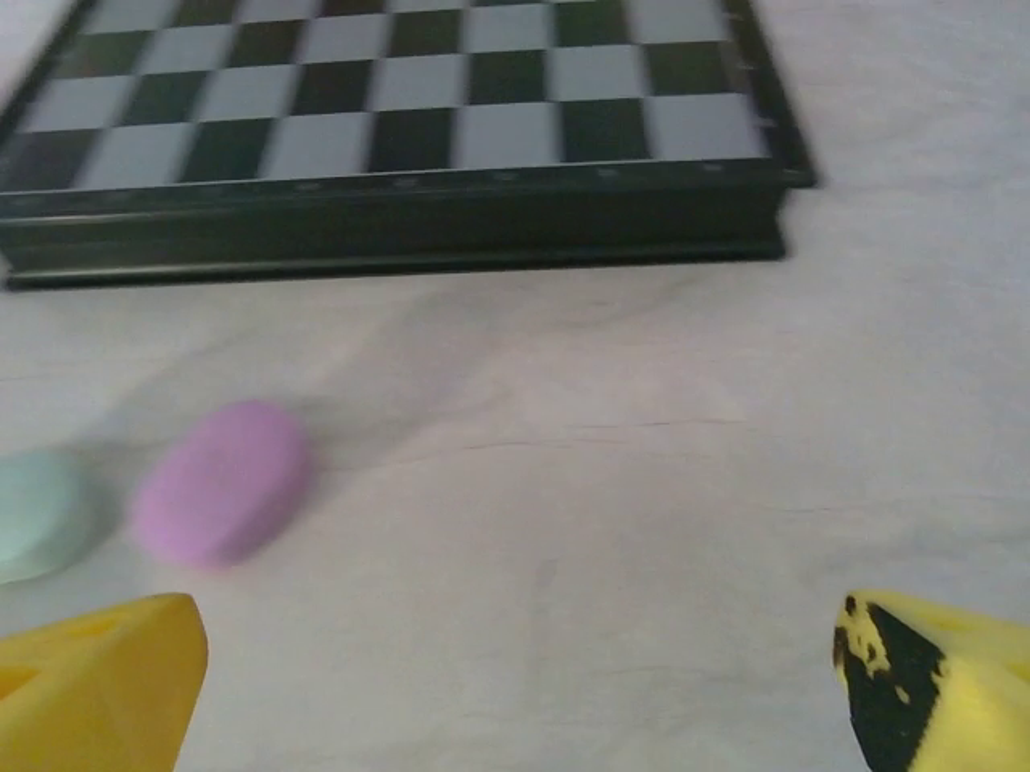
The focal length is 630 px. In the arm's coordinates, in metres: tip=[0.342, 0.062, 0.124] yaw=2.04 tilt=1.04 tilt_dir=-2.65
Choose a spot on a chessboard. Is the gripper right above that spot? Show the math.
Chessboard: at (190, 140)
Going straight down, the gripper lands at: (532, 715)
Error right in the picture ≈ -0.141 m
Error up in the picture ≈ 0.217 m
Picture right, in the arm's axes = (cos(yaw), sin(yaw)) = (cos(2.04), sin(2.04)) = (-0.452, 0.892)
Picture up, in the arm's axes = (-sin(yaw), cos(yaw)) = (-0.892, -0.452)
Move = error right × picture right + error up × picture up = -0.141 × (-0.452, 0.892) + 0.217 × (-0.892, -0.452) = (-0.130, -0.224) m
Goal = tip + move = (0.342, 0.062) + (-0.130, -0.224) = (0.212, -0.162) m
Distance to move = √((-0.130)² + (-0.224)²) = 0.259 m
Lined up (within 0.02 m)? 0.259 ≥ 0.02, so no
